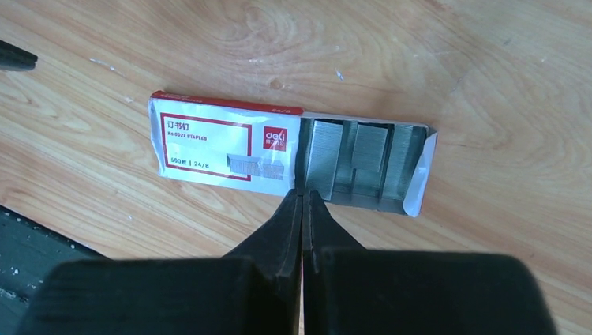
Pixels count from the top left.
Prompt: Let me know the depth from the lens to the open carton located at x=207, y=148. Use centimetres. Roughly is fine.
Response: 15

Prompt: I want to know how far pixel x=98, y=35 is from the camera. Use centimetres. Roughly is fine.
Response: 15

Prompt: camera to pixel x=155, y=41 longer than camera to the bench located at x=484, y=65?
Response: yes

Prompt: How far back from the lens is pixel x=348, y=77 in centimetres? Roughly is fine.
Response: 14

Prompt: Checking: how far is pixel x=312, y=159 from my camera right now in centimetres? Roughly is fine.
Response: 14

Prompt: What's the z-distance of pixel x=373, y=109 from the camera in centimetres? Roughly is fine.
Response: 14

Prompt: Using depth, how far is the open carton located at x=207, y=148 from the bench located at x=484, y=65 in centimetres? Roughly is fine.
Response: 12

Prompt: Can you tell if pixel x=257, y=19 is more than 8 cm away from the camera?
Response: yes

